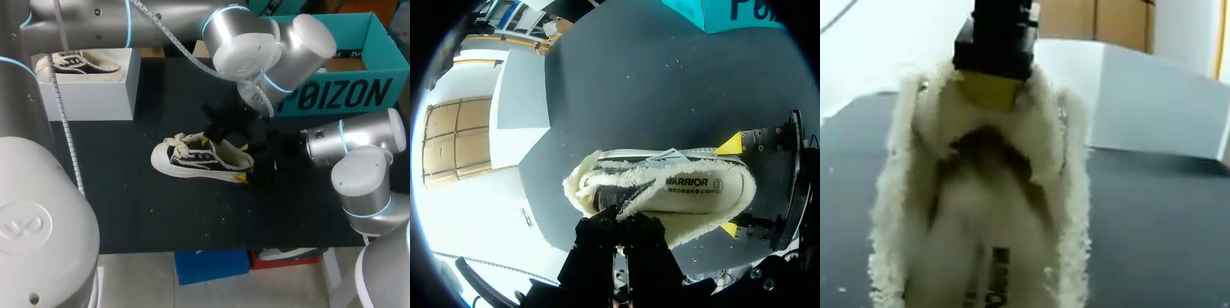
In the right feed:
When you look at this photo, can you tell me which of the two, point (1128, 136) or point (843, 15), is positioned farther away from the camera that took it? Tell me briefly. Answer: When point (1128, 136) and point (843, 15) are compared by camera distance, the farther is point (843, 15).
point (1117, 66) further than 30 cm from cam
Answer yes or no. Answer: yes
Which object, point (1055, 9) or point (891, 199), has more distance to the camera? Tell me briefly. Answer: Between point (1055, 9) and point (891, 199), the greater distance from the camera belongs to point (1055, 9).
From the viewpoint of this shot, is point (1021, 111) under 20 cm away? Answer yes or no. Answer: yes
